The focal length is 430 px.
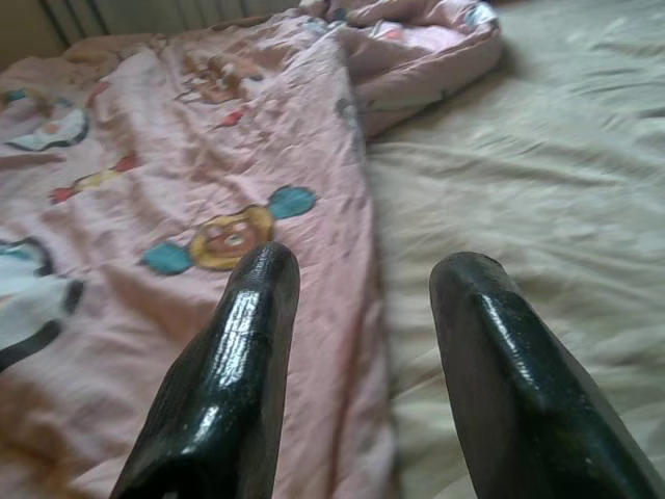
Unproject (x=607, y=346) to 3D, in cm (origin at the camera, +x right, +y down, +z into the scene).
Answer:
(15.3, 5.4, 23.3)

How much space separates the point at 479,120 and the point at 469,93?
0.086 m

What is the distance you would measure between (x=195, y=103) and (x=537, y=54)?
54.1cm

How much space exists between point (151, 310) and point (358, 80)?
1.184 feet

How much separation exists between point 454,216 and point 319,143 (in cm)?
13.5

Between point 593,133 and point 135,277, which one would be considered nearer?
point 135,277

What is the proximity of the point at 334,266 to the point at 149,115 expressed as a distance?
50.4cm

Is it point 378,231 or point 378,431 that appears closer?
point 378,431

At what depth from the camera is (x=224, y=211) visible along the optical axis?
356mm

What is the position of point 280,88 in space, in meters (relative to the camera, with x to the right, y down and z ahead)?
(-0.060, -0.177, 0.454)

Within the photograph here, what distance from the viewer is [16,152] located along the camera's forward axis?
1.856 ft

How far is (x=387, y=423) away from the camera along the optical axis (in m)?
0.211

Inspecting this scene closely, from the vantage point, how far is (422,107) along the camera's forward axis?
523mm

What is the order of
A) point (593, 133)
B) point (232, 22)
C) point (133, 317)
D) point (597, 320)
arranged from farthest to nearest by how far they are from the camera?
1. point (232, 22)
2. point (593, 133)
3. point (133, 317)
4. point (597, 320)

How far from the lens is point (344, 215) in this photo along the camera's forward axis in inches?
12.14

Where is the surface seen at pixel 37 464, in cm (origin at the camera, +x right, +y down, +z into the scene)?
(-14.7, 10.6, 20.7)

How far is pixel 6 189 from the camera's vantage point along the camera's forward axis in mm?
516

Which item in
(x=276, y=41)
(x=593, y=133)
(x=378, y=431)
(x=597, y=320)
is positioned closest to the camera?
(x=378, y=431)

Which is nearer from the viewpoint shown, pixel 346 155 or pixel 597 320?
pixel 597 320

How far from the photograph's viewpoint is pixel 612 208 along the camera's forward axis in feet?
1.054

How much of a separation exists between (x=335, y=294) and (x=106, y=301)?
16.2cm

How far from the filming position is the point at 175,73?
83.2 centimetres

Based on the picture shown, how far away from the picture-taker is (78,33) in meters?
1.238
